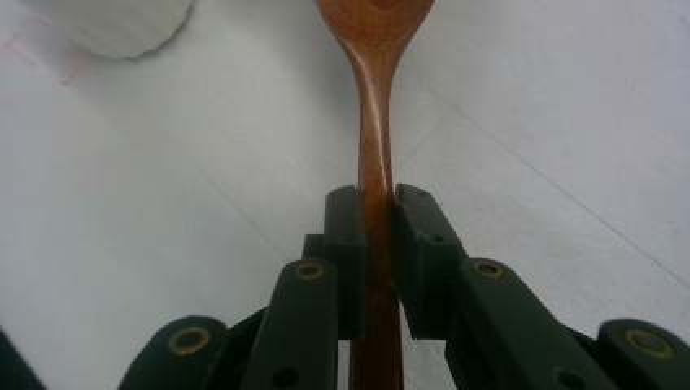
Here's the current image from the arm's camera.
camera to the spoon @ (375, 122) distance pls Answer: 0.101 metres.
camera to point (664, 166) distance pls Answer: 0.135 metres.
camera to point (580, 327) distance pls Answer: 0.129 metres.
camera to point (116, 205) distance pls Answer: 0.156 metres.
camera to point (56, 226) distance pls Answer: 0.157 metres.
camera to point (56, 223) distance pls Answer: 0.158 metres.
